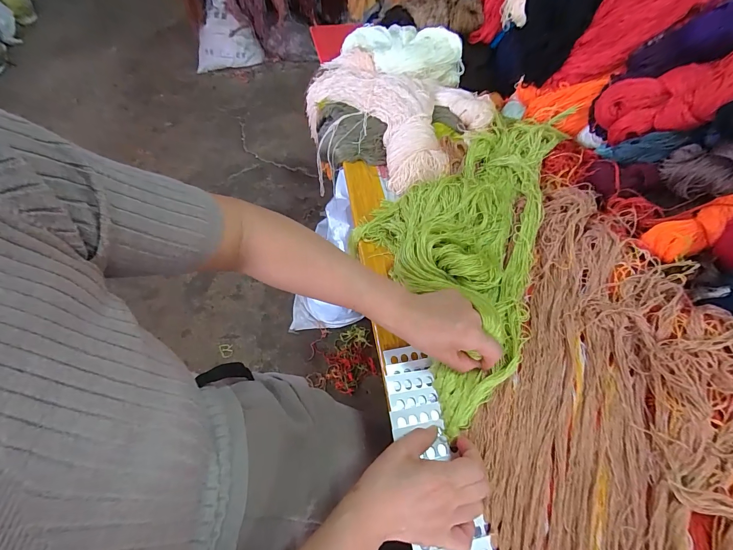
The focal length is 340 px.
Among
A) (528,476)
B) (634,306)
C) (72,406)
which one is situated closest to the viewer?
(72,406)

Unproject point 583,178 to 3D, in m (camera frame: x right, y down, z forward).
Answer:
(0.332, -0.148, 0.518)

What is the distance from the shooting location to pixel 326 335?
1.12 meters

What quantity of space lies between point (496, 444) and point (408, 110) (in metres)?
0.57

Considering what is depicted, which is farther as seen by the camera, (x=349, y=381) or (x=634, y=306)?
(x=349, y=381)

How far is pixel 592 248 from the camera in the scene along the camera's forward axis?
0.45 metres

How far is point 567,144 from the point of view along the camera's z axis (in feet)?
1.87

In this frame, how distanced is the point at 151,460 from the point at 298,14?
2.64 meters

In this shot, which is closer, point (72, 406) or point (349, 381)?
point (72, 406)

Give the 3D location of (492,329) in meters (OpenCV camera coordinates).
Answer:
(0.139, 0.060, 0.375)

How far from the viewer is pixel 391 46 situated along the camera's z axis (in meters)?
0.75

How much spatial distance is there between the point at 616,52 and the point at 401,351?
591mm

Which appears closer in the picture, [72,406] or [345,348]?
[72,406]

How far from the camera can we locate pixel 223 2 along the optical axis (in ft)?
6.45

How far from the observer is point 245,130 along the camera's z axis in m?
1.78

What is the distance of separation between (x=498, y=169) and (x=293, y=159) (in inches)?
47.76

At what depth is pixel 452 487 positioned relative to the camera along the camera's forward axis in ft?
1.02

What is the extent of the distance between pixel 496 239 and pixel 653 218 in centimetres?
19.4

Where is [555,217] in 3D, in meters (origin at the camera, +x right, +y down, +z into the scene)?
(0.272, -0.083, 0.489)

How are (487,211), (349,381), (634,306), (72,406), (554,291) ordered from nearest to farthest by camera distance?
(72,406) < (634,306) < (554,291) < (487,211) < (349,381)

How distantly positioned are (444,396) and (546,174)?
411 mm

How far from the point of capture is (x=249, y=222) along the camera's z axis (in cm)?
37.8

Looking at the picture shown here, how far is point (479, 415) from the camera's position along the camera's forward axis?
388 mm
